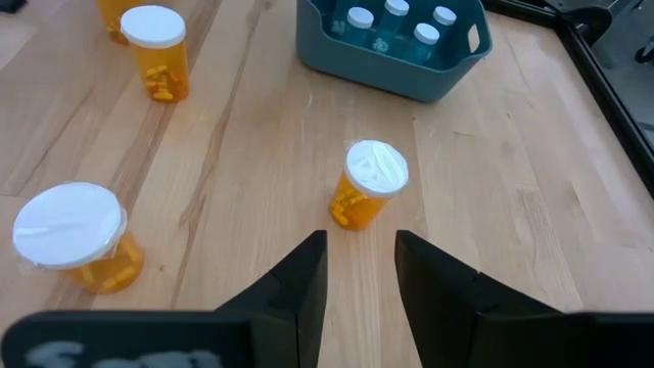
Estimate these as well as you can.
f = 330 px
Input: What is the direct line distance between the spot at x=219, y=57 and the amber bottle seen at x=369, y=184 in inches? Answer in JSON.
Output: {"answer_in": 9.1}
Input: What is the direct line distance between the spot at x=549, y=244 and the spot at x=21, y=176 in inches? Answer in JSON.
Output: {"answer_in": 17.3}
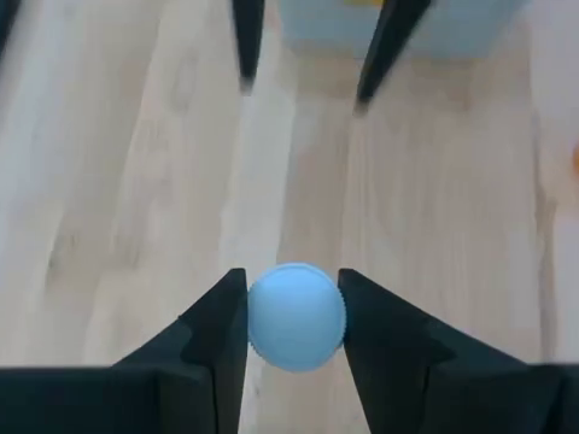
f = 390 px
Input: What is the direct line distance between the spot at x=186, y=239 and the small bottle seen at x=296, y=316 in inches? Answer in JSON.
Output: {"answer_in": 8.9}
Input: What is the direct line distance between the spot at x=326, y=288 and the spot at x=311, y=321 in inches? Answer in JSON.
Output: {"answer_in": 0.4}
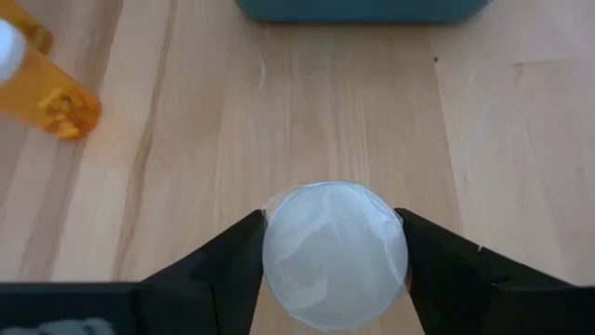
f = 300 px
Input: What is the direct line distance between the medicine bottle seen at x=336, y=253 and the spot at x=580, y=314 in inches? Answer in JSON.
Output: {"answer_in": 2.4}
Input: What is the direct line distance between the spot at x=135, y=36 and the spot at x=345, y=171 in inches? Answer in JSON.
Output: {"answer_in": 7.6}
